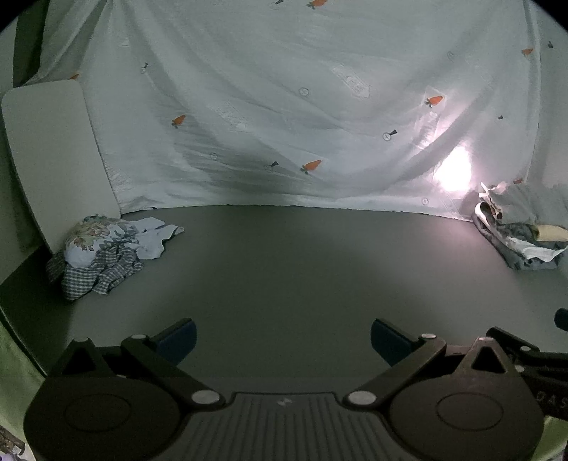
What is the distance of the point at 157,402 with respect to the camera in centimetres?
5.4

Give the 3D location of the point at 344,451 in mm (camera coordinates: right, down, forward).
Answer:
(12, 41, 44)

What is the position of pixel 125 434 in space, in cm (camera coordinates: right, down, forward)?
(-3.6, 4.0, 4.1)

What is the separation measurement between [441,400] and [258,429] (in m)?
0.045

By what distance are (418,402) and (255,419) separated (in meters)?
0.040

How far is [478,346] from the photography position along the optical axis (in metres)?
0.078

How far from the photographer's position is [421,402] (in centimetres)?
5.3

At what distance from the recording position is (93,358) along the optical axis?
69 mm

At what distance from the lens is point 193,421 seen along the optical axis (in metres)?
0.051

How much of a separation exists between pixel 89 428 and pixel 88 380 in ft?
0.071

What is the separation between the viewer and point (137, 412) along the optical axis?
4.8 centimetres

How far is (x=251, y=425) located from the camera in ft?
0.167

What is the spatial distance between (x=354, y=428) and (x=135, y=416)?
51 millimetres

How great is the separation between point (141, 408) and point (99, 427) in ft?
0.042

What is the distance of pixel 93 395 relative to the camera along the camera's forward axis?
50mm

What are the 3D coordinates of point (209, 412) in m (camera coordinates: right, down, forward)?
(-0.019, 0.038, 0.054)

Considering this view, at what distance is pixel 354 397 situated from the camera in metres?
0.061
